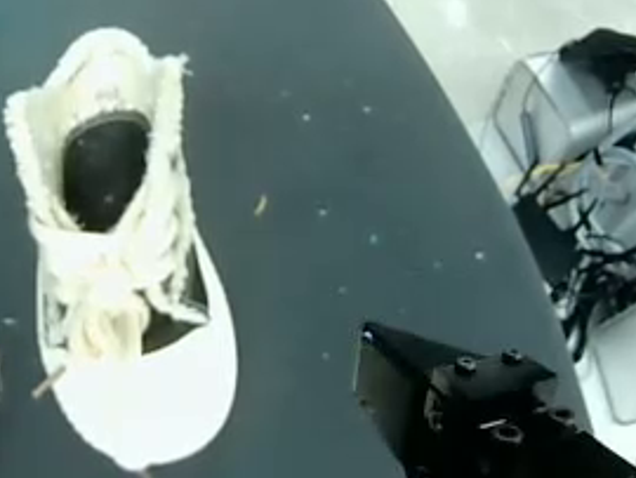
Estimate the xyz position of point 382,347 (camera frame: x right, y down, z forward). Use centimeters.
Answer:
(1.5, 2.3, 10.7)

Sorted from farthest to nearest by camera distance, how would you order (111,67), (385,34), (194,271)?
(385,34) → (111,67) → (194,271)

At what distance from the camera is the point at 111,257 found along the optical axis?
0.618ft

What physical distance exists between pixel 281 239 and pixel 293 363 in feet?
0.239

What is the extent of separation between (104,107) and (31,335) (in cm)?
15.6

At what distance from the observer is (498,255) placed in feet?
0.970

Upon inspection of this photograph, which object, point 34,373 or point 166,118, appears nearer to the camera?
point 166,118

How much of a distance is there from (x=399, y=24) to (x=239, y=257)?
9.23 inches

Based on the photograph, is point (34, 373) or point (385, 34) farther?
point (385, 34)

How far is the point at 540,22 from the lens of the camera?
149.0 cm

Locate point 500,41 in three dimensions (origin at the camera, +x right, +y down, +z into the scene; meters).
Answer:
(0.612, -0.580, 1.423)

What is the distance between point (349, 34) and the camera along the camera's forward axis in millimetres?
368

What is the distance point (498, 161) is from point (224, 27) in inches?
35.23

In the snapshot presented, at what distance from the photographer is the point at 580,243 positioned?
991 mm

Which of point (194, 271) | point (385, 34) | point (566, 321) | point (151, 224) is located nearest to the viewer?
point (151, 224)

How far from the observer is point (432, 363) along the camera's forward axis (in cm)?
9.3

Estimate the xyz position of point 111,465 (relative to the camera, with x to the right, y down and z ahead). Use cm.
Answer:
(-9.8, 12.3, 22.7)

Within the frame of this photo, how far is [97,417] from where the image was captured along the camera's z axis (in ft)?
0.635

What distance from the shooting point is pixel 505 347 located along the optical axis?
272 mm

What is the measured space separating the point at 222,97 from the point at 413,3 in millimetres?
1360

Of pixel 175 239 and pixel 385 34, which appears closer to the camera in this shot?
pixel 175 239

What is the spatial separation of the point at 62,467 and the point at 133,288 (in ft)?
0.399

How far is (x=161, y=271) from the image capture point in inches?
7.85
